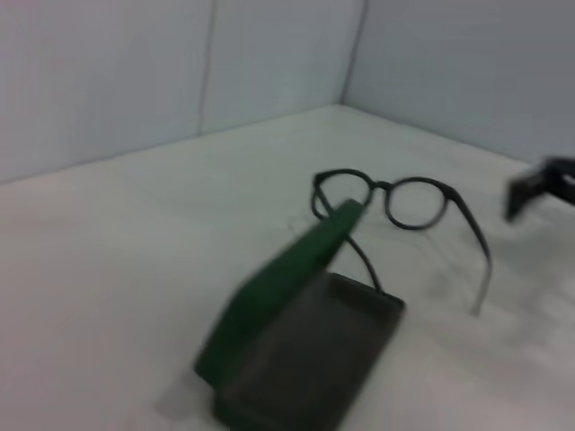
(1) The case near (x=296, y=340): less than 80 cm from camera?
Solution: Yes
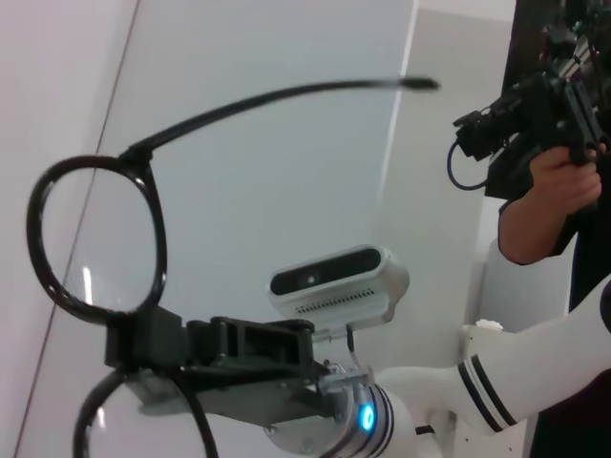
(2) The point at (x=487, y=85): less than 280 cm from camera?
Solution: Yes
